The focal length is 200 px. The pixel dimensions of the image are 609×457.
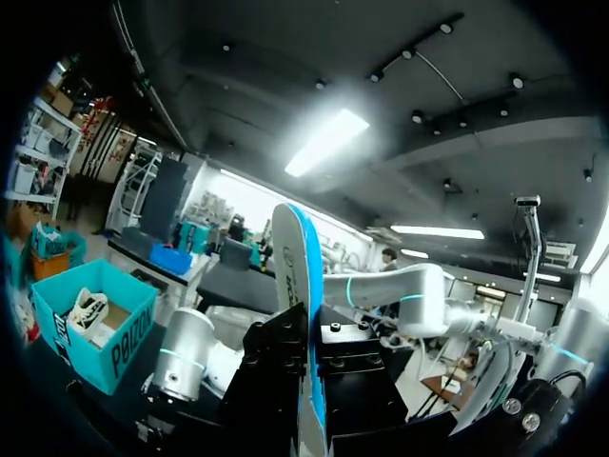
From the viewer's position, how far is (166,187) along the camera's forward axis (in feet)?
4.65

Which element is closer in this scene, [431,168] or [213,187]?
[431,168]

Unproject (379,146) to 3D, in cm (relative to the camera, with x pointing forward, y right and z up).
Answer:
(254.3, 97.9, 124.0)

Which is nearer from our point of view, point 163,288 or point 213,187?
point 163,288

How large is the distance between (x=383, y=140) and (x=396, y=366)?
2.85m

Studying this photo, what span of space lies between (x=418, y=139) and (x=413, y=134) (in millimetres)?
137

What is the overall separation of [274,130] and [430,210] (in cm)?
323.7

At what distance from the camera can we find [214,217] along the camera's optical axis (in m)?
4.03

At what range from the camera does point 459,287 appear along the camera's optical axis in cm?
437.4

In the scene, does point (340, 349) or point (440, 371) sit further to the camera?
point (440, 371)

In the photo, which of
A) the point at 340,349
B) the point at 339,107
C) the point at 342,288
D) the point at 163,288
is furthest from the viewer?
the point at 339,107

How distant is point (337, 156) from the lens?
3.15 metres

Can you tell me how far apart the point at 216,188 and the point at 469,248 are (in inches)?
249.64

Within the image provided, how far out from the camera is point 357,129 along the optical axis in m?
1.66

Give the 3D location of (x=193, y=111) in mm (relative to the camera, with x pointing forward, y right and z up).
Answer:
(2875, -2247, 2353)

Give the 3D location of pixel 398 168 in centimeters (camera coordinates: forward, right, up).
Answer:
(252.3, 123.4, 91.9)

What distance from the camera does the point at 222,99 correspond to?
2.51 metres

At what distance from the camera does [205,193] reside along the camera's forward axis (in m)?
4.07

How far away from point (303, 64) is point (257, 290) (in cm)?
241.6

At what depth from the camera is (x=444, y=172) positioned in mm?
2402

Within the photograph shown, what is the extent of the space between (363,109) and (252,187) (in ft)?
10.36

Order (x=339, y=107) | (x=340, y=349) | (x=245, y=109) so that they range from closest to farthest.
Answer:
(x=340, y=349) < (x=339, y=107) < (x=245, y=109)

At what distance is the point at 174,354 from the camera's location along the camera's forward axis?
0.26 m
